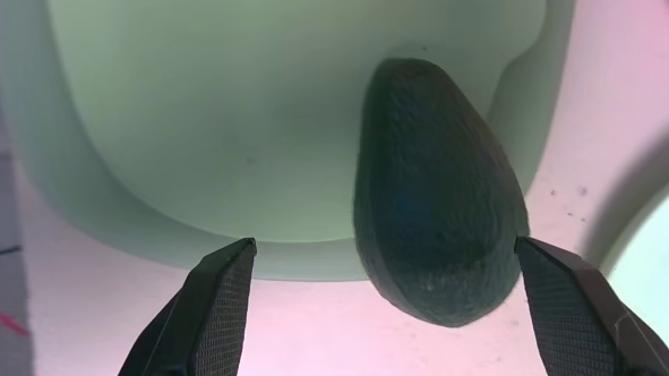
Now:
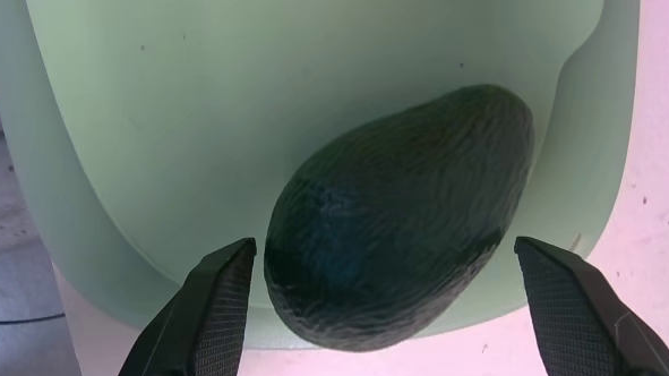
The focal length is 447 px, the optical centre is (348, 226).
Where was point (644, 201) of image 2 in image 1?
[552, 193]
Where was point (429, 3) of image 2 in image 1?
out of view
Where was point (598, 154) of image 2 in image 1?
[521, 147]
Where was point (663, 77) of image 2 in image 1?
[580, 92]
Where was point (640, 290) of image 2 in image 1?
hidden
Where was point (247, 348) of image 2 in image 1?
hidden
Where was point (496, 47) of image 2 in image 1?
[452, 41]
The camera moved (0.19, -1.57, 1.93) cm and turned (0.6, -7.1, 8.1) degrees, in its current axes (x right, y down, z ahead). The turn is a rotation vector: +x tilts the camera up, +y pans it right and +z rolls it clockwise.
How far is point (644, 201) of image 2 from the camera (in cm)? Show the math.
Match in image 1: (552, 193)
Lens distortion: small
With the camera's turn undone = (552, 193) rotated by (-0.6, 7.1, -8.1) degrees = (616, 161)
Parallax in y = 161 - 201 = -40 px
Pixels from centre = 161 - 226 = -65 px
Depth = (focal length · move down - pixels from centre · move ahead) / parallax = (447 · (-1.57) - (-65) · 1.93) / (-40) = (-701.79 - (-125.45)) / (-40) = -576.34 / (-40) = 14.4 cm
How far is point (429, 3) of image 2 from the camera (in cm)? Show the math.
Match in image 1: out of view, so can't triangulate
Estimated depth ≈ 13.7 cm
